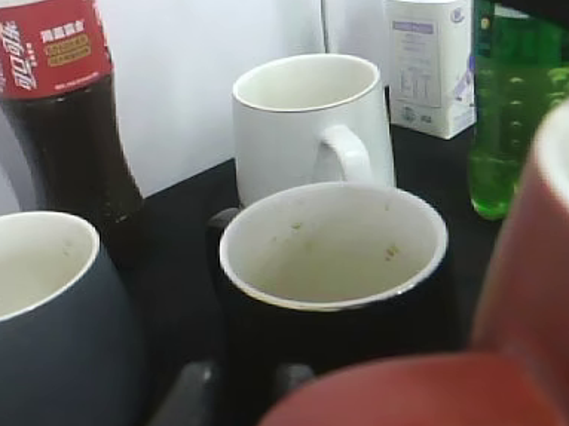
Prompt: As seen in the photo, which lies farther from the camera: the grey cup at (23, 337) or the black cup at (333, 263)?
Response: the black cup

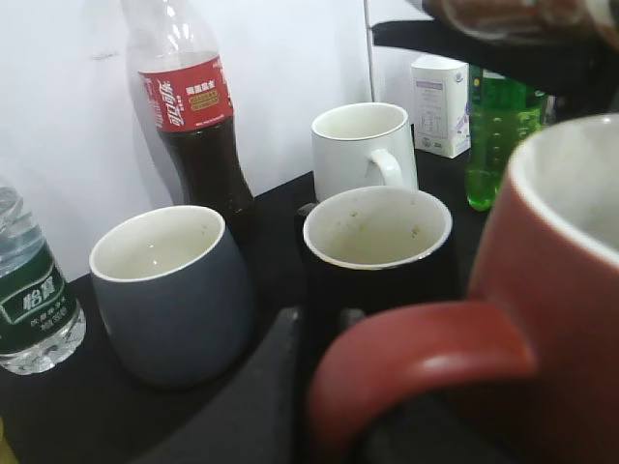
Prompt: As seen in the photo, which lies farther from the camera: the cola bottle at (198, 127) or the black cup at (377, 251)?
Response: the cola bottle

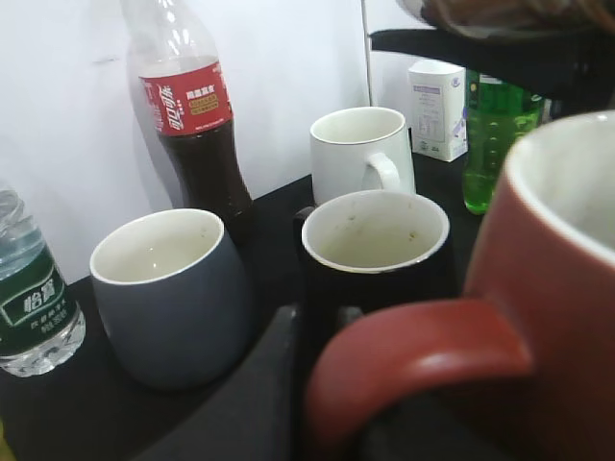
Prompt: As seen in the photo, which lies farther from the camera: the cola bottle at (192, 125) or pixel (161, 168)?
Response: pixel (161, 168)

